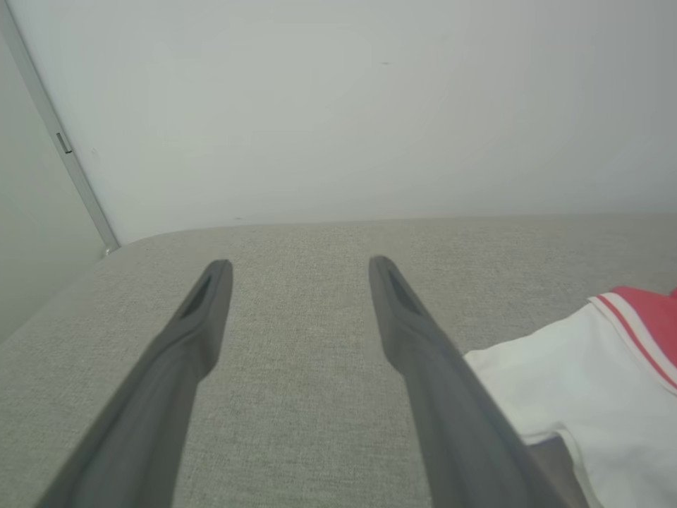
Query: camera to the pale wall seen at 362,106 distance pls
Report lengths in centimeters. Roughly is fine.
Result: Approximately 51cm
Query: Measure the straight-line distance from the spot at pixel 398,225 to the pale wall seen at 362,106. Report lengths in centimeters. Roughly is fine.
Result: Approximately 21cm
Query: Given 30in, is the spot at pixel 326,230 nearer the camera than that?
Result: Yes
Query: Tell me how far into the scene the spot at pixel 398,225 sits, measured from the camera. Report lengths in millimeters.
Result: Approximately 405mm
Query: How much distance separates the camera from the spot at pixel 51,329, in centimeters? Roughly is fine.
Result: Approximately 30cm
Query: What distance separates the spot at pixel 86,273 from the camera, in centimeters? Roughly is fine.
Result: Approximately 39cm
